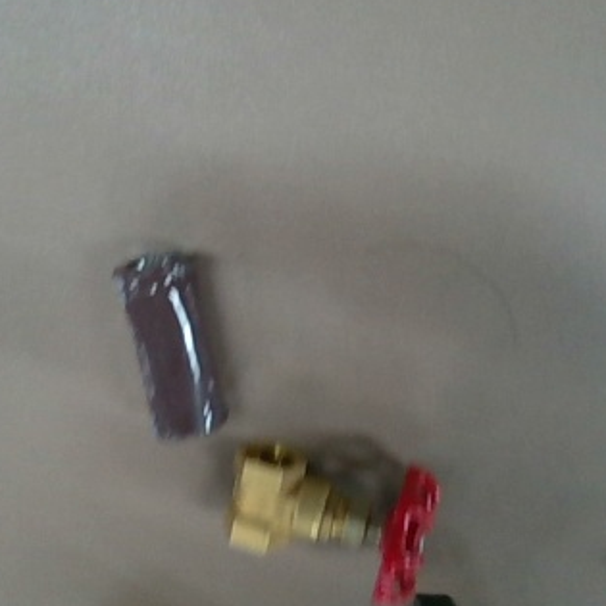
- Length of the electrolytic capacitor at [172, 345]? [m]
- It's about 0.067 meters long.
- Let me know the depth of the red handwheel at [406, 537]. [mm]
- I'd say 253 millimeters.
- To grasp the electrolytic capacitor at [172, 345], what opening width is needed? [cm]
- 2.5 centimeters wide.
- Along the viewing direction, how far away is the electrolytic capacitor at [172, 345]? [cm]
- The depth is 25.5 centimeters.
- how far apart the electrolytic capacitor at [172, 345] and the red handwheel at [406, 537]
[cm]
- Around 10.3 centimeters, point to point.
